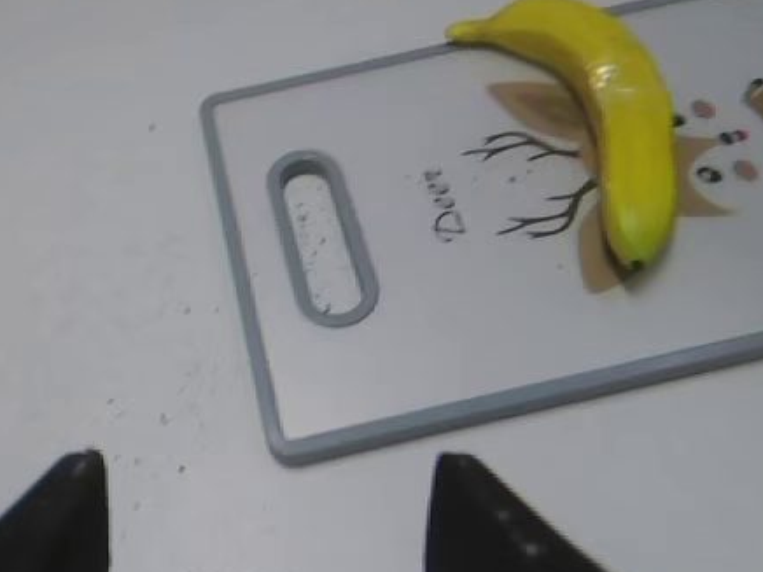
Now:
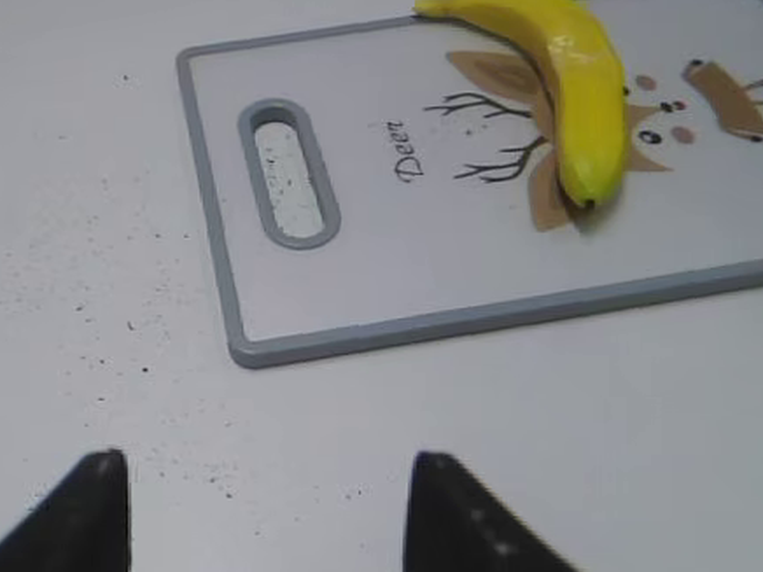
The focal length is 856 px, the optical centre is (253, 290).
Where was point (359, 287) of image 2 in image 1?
[400, 368]
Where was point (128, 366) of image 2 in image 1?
[164, 466]
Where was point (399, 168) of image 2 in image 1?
[439, 226]
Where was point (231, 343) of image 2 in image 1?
[269, 440]
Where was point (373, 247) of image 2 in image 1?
[413, 320]
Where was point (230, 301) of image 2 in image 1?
[265, 389]
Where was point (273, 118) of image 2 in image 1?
[304, 170]
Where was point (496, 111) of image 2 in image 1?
[540, 152]
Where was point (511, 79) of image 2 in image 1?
[556, 113]
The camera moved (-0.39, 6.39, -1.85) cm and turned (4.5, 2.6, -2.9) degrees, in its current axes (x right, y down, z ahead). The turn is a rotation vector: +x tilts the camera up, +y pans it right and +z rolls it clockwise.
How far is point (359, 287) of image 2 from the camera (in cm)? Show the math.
Match in image 1: (400, 368)
Lens distortion: small
Without the rotation = (400, 368) rotated by (-4.5, -2.6, 2.9) degrees = (356, 442)
Parallax in y = 442 - 287 = 155 px
Pixels from centre = 442 - 290 = 152 px
Depth = (focal length * move down - pixels from centre * move ahead) / parallax = (856 * 6.39 - 152 * (-1.85)) / 155 = (5469.84 - (-281.2)) / 155 = 5751.04 / 155 = 37.1 cm
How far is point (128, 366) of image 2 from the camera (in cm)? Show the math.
Match in image 1: (164, 466)
Lens distortion: small
Without the rotation = (164, 466) rotated by (-4.5, -2.6, 2.9) degrees = (112, 533)
Parallax in y = 533 - 366 = 167 px
Pixels from centre = 533 - 290 = 243 px
Depth = (focal length * move down - pixels from centre * move ahead) / parallax = (856 * 6.39 - 243 * (-1.85)) / 167 = (5469.84 - (-449.55)) / 167 = 5919.39 / 167 = 35.4 cm
